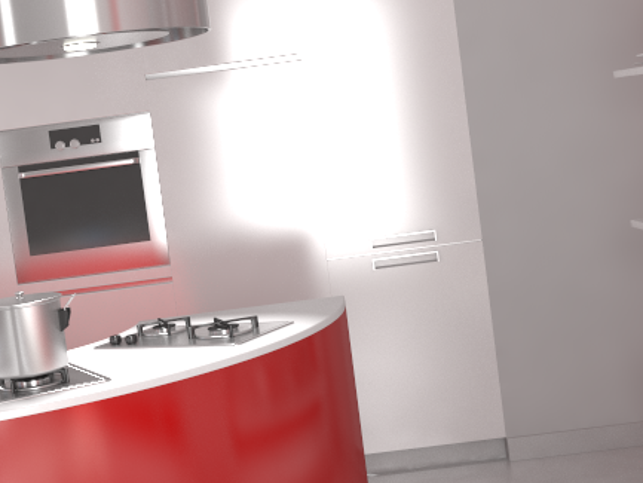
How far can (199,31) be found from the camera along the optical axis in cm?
330

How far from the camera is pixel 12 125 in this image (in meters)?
4.99

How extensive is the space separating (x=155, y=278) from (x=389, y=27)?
1.32 m

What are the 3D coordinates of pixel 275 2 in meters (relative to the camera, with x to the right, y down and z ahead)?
(-0.18, -0.91, 4.99)

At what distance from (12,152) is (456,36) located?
1.76 meters

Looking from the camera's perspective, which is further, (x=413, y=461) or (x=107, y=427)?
(x=413, y=461)

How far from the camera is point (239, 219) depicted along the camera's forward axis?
5055mm

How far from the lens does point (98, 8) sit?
112 inches

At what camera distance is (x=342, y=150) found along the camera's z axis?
5.05 metres

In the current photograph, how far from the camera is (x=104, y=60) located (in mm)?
4982

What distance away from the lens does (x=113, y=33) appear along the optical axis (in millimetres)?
2978

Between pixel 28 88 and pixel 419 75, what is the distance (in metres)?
1.49

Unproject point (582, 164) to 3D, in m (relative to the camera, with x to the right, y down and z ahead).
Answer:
(0.99, -0.30, 5.10)

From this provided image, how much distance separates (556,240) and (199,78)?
150 centimetres

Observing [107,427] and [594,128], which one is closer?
[107,427]

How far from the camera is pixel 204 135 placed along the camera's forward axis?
5.02m

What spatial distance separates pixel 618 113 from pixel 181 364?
2.63m

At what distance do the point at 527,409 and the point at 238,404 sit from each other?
2.33 m

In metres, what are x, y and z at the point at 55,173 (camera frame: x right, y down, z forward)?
(-1.02, -0.26, 4.97)

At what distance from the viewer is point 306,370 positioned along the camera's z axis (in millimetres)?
3328

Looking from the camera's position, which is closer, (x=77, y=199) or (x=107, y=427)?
(x=107, y=427)
